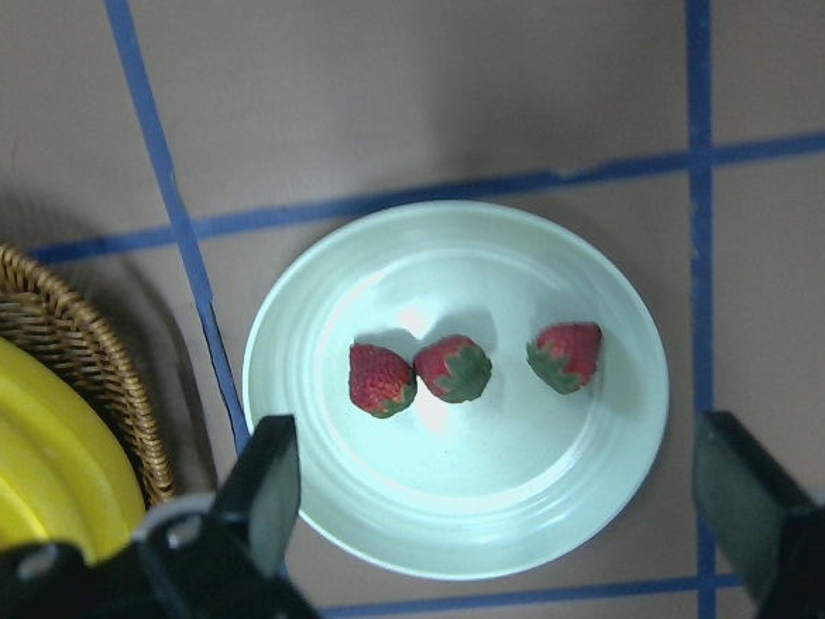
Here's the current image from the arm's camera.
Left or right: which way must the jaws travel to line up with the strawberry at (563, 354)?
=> right
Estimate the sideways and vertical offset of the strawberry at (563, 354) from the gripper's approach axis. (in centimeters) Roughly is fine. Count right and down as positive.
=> 4, 2
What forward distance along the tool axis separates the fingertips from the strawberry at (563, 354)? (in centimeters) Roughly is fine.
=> 13
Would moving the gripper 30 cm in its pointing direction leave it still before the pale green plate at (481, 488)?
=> No.
